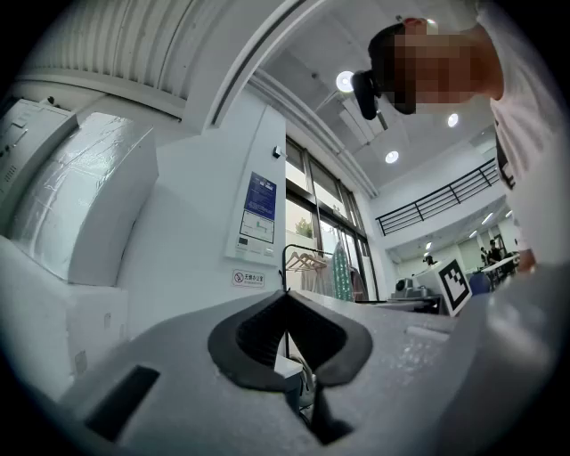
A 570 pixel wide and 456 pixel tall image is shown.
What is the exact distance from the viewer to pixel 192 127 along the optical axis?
0.93m

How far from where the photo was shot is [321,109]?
294.3 cm

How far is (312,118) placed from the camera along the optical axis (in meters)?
2.78

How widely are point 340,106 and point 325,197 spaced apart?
270.3 centimetres

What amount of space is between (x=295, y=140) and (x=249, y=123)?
6.424 feet

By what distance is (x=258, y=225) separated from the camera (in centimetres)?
106.6

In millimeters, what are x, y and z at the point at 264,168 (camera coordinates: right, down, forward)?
(-228, -623, 1386)

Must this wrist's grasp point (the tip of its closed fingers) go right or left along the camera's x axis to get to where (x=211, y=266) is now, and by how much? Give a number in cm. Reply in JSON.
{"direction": "left", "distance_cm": 46.6}

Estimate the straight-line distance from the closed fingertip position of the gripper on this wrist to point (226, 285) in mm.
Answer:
835

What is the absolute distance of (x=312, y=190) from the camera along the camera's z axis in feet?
8.52

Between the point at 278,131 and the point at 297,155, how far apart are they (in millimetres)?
1226

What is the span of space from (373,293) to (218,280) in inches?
161.52

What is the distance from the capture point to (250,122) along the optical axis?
1.62 m

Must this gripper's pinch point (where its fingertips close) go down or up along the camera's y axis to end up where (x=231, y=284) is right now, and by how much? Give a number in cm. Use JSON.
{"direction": "down", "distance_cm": 32.8}

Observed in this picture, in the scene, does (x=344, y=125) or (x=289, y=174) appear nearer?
(x=289, y=174)

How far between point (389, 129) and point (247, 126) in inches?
181.37

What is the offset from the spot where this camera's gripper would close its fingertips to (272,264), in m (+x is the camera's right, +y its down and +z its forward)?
(-0.108, 0.249, 0.898)

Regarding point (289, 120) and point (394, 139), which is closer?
point (289, 120)

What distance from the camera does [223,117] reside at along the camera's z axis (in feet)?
3.60

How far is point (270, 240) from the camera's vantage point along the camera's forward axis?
1086 millimetres

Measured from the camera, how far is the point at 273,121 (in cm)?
211.4

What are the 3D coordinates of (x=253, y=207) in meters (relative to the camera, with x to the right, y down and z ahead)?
(-0.264, -0.158, 1.099)

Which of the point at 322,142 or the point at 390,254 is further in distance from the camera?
the point at 390,254

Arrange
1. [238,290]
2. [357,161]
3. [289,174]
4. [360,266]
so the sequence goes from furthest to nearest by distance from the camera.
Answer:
[357,161] → [360,266] → [289,174] → [238,290]

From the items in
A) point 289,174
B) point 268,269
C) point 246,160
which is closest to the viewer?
point 268,269

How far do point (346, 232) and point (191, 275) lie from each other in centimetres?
310.5

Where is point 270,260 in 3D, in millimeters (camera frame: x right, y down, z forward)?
(-113, 268, 1012)
